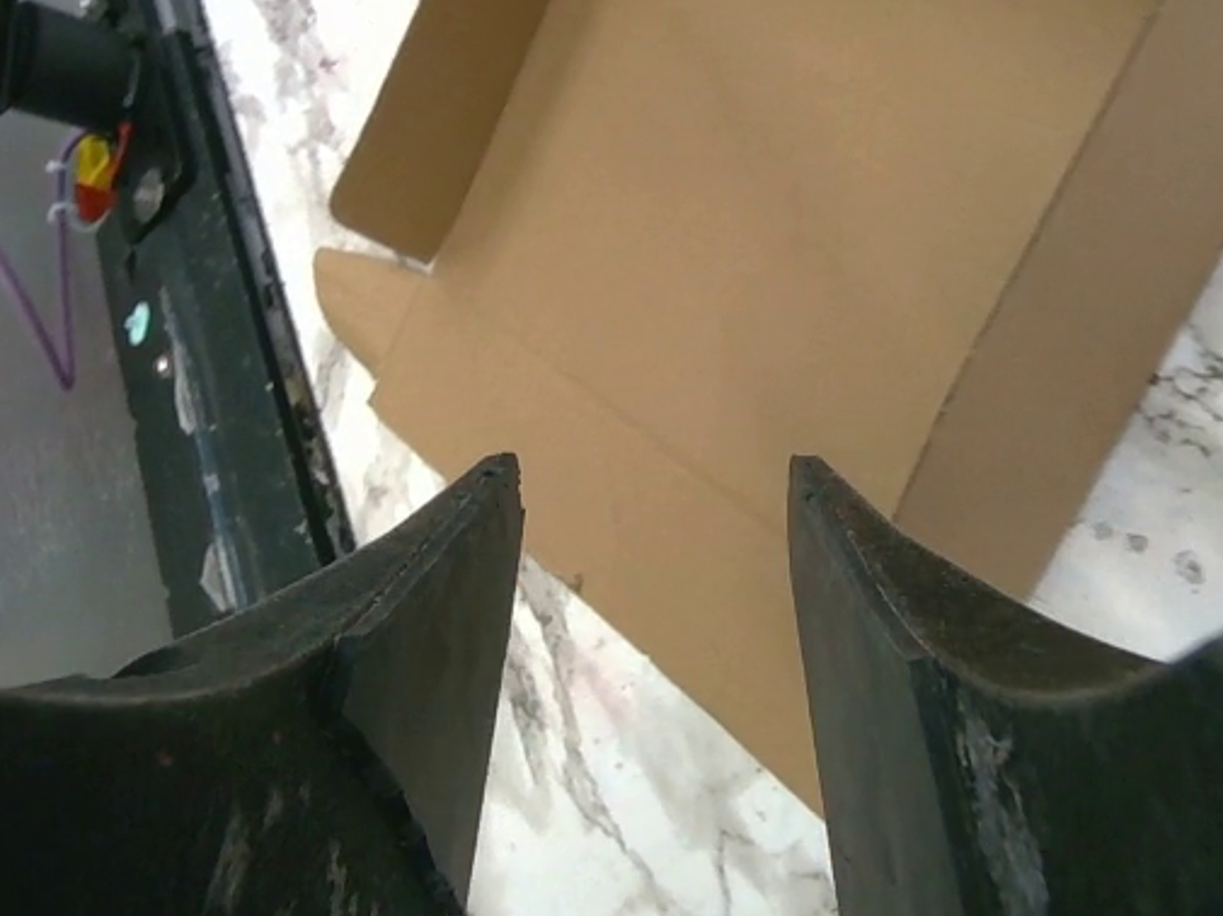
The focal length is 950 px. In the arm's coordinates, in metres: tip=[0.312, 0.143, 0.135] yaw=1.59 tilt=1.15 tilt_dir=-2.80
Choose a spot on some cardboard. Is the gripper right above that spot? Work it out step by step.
Cardboard: at (834, 112)
Spot straight below the gripper: (941, 495)
Offset right in the image ≈ -0.024 m
Offset up in the image ≈ 0.111 m
Image right, in the arm's axes = (cos(yaw), sin(yaw)) = (cos(1.59), sin(1.59)) = (-0.019, 1.000)
Image up, in the arm's axes = (-sin(yaw), cos(yaw)) = (-1.000, -0.019)
Move = offset right × image right + offset up × image up = -0.024 × (-0.019, 1.000) + 0.111 × (-1.000, -0.019) = (-0.111, -0.026) m
Goal = tip + move = (0.312, 0.143) + (-0.111, -0.026) = (0.201, 0.117) m
Length of the move = √((-0.111)² + (-0.026)²) = 0.114 m
Lined up (within 0.02 m)? 0.114 ≥ 0.02, so no
